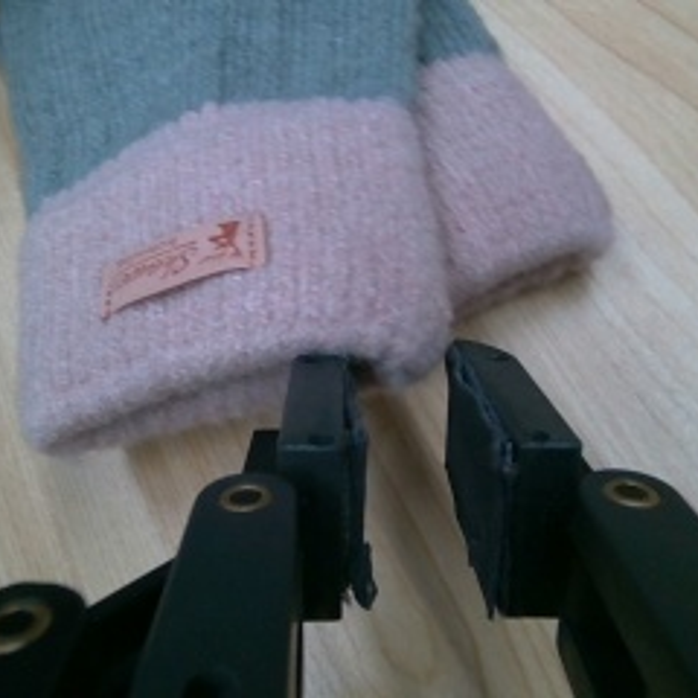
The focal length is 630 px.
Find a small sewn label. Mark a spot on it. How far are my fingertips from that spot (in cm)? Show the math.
Where the fingertips would meet: at (395, 385), depth ≈ 11.2 cm
Small sewn label: at (181, 266), depth ≈ 11.9 cm
Ahead = object depth - fingertip depth = 11.9 - 11.2 = 0.7 cm
Right of the fingertips ≈ -4.0 cm
Down from the fingertips ≈ -2.2 cm
Straight-line distance = sqrt(ahead^2 + right^2 + down^2) = sqrt(0.7^2 + (-4.0)^2 + (-2.2)^2) = 4.6 cm
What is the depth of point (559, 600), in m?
0.07
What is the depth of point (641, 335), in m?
0.12
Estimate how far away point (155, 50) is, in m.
0.15
